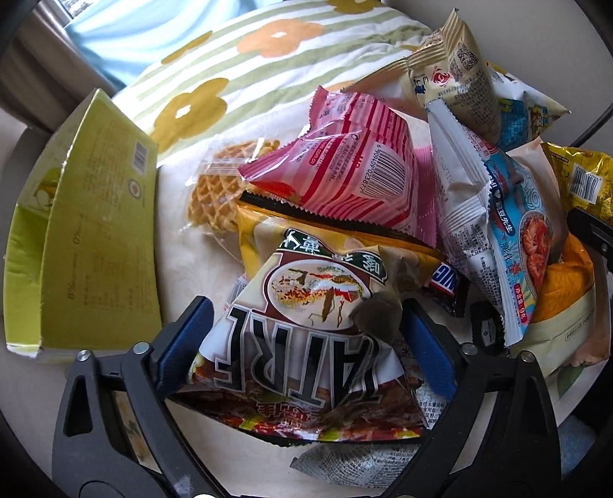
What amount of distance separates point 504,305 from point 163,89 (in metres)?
0.952

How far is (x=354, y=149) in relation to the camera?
4.20 inches

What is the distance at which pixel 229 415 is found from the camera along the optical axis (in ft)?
0.210

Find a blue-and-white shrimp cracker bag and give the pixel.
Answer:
[513, 238]

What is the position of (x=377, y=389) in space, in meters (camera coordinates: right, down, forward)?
(0.023, 0.051, 0.063)

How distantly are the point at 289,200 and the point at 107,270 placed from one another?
13.5 cm

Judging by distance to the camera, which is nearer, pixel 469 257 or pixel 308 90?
pixel 469 257

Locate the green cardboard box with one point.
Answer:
(88, 244)

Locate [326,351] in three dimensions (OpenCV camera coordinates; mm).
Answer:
(6, 35, 64)

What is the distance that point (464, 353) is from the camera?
0.060 m

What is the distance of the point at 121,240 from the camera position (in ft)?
0.454

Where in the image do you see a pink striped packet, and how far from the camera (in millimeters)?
[345,167], 105 millimeters

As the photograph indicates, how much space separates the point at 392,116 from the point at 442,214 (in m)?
0.062

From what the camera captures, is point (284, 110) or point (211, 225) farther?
point (284, 110)

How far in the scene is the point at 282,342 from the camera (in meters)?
0.065

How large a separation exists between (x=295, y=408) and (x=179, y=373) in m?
0.043

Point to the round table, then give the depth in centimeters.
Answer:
[184,268], 17.7 centimeters

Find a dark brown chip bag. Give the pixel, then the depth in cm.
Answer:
[307, 345], 6.4 cm

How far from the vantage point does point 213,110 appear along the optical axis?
491mm

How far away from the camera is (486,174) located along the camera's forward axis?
0.077 meters

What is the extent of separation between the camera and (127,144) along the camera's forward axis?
0.163 meters

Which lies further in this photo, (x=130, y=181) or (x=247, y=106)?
(x=247, y=106)
